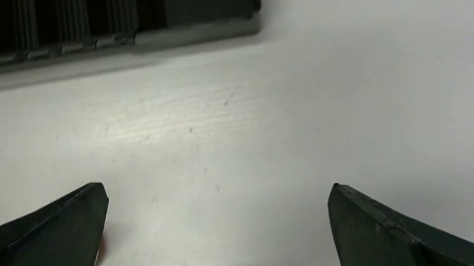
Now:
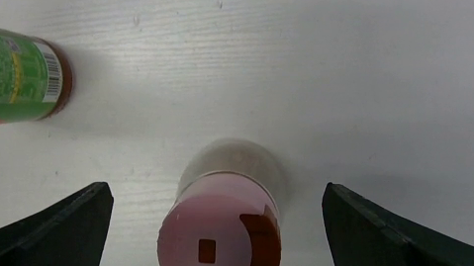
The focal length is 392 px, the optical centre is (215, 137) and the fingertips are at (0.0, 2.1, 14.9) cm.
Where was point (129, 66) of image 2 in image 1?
[148, 235]
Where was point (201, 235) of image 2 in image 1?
out of view
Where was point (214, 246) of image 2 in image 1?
out of view
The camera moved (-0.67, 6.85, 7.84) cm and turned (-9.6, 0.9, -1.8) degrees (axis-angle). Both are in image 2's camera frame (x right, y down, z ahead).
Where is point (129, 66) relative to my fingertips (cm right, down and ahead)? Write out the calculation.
Same point in image 1: (148, 235)
Lens distortion: small
With the camera's turn undone = (148, 235) rotated by (9.6, -0.9, 1.8) degrees = (142, 165)
Parallax in y = 165 − 66 = 99 px
Pixels from centre = 165 − 137 = 28 px
Depth = (focal length × move down − pixels from centre × move ahead) / parallax = (392 × 6.85 − 28 × 7.84) / 99 = (2685.2 − 219.52) / 99 = 2465.68 / 99 = 24.9 cm
Right of the camera = (x − centre x) × depth / focal length = (129 − 215) × 24.9 / 392 = -5.5 cm
Down from the camera = (y − centre y) × depth / focal length = (66 − 137) × 24.9 / 392 = -4.5 cm
Offset = (right, down, depth) − fingertips = (-5.5, -4.5, 24.9) − (0.0, 2.1, 14.9) = (-5.5, -6.6, 10.0) cm
If I closed now, would that point be between the fingertips? no
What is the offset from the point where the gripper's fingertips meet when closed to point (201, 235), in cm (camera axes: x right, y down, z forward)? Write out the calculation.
Same point in image 1: out of view, so can't triangulate
Depth ≈ 14.2 cm
Right of the camera = (x − centre x) × depth / focal length = (201 − 215) × 14.2 / 392 = -0.5 cm
Down from the camera = (y − centre y) × depth / focal length = (235 − 137) × 14.2 / 392 = 3.5 cm
Offset = (right, down, depth) − fingertips = (-0.5, 3.5, 14.2) − (0.0, 2.1, 14.9) = (-0.5, 1.4, -0.7) cm
If I closed now, would that point be between the fingertips? yes
